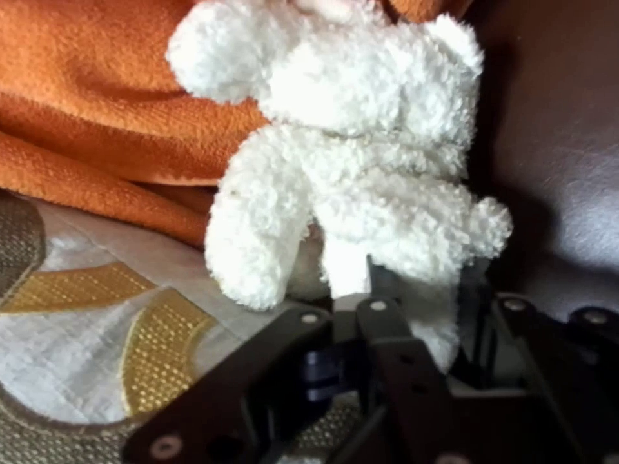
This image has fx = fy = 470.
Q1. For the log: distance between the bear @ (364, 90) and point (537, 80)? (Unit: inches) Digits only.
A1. 3.4

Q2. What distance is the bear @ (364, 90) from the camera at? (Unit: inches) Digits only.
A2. 7.1

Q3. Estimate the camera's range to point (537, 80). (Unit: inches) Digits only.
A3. 8.1

